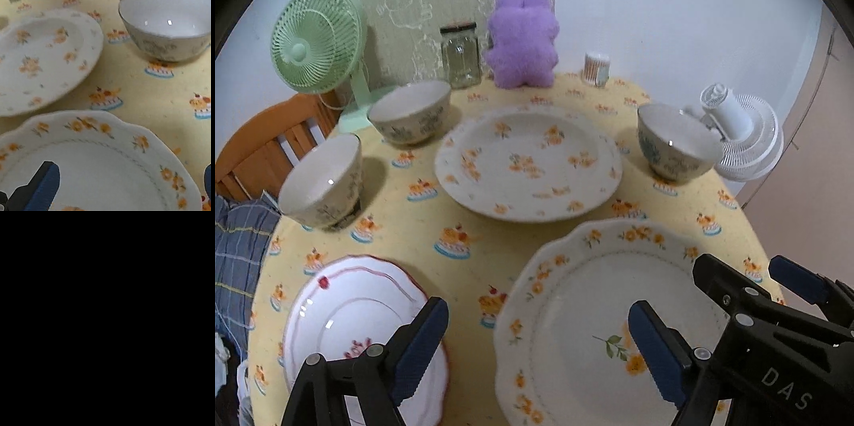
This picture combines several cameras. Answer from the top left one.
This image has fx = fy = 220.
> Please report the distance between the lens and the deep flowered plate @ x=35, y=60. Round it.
about 30 centimetres
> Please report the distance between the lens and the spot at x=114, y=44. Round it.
about 30 centimetres
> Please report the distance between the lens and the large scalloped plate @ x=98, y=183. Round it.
about 18 centimetres
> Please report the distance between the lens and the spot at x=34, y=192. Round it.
about 8 centimetres
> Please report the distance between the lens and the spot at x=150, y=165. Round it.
about 17 centimetres
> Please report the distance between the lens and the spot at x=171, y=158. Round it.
about 16 centimetres
